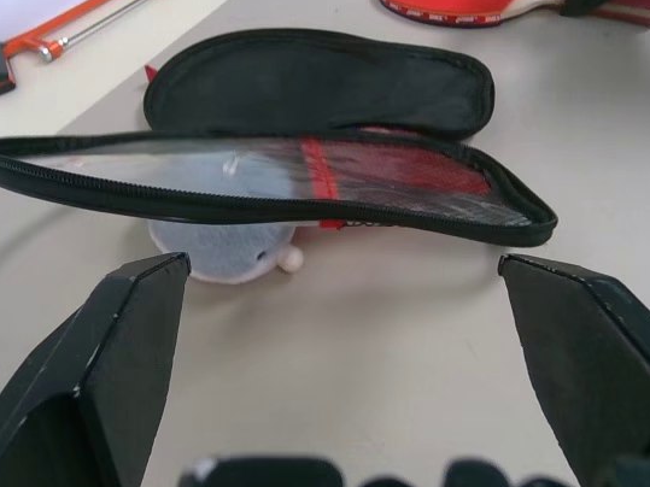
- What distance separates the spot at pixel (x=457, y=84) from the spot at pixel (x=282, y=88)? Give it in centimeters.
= 13.3
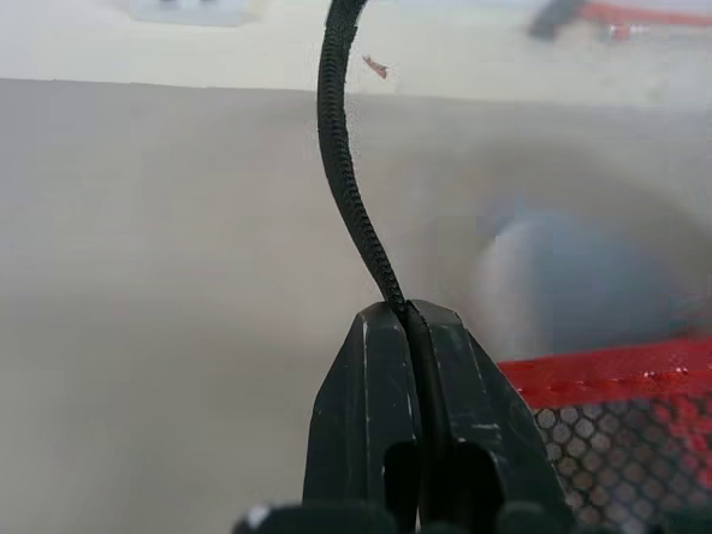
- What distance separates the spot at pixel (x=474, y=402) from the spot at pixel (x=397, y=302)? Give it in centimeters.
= 3.0
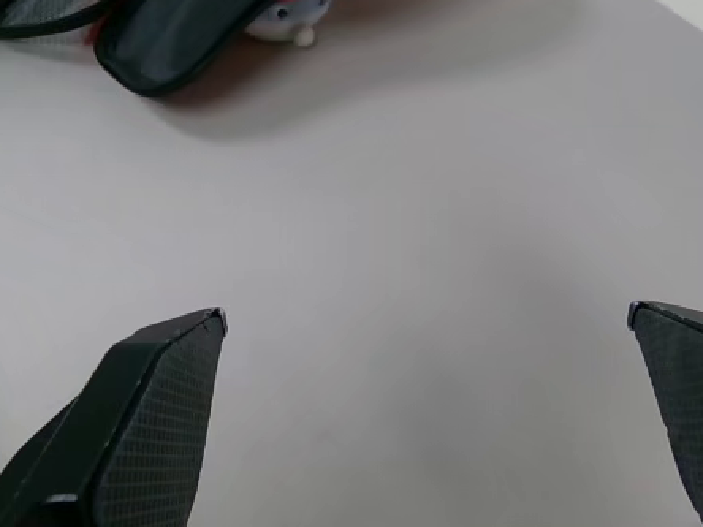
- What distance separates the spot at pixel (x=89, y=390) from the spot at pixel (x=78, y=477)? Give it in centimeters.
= 1.4
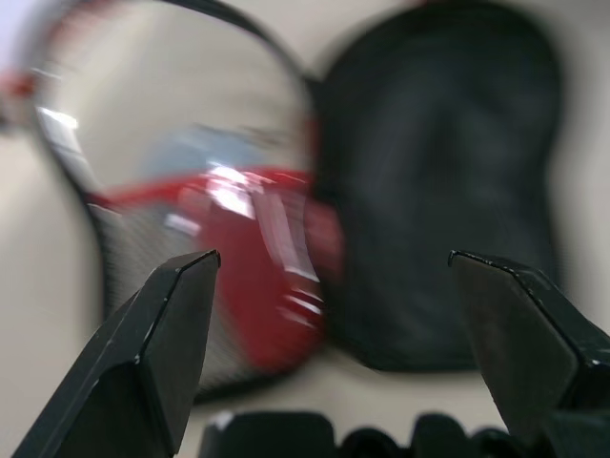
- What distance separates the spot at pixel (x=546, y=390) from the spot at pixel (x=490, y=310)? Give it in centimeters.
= 2.1
